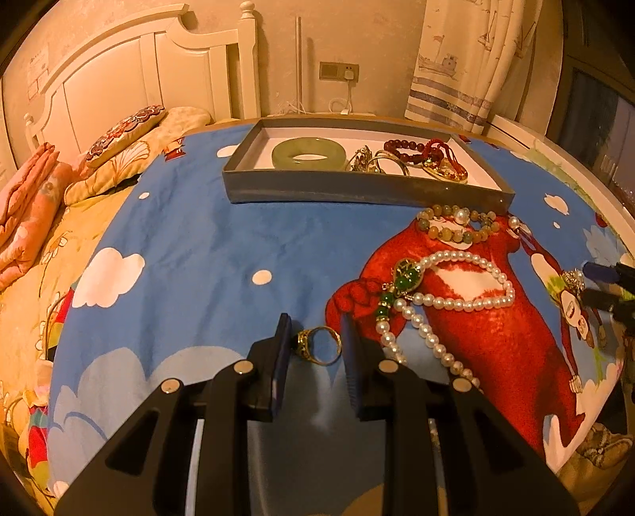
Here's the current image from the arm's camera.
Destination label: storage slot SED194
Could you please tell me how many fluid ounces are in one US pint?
There are 16 US fluid ounces in one US pint.

Does the shallow grey cardboard tray at x=357, y=190 lie beyond 0.1 m of the camera? Answer yes or no.
yes

As seen in the photo, which lies farther from the camera: point x=421, y=291 or point x=333, y=426?
point x=421, y=291

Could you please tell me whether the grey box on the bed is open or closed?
The grey box is open.

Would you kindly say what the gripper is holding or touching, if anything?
A gold-coloured ring

Find the distance between point x=135, y=167 and the camera. I need it in metres. Round it.
roughly 0.55 m

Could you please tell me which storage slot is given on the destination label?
The storage slot on the label is SED194.

Is point x=524, y=295 or is point x=222, y=82 the farther one from the camera?
point x=222, y=82

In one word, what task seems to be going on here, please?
Tidying

